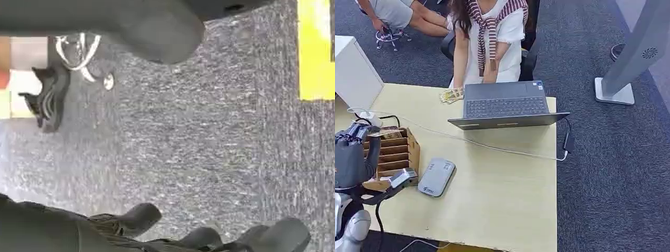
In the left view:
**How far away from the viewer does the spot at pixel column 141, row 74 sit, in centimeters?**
105.3

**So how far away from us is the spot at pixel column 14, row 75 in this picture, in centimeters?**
146.8

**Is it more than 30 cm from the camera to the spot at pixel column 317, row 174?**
Yes.

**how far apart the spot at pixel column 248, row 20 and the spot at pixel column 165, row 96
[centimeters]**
29.2

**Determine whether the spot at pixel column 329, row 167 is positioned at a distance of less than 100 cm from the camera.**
Yes.

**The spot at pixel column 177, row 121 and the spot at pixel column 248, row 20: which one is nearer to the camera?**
spot at pixel column 248, row 20

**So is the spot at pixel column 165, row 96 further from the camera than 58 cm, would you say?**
Yes.

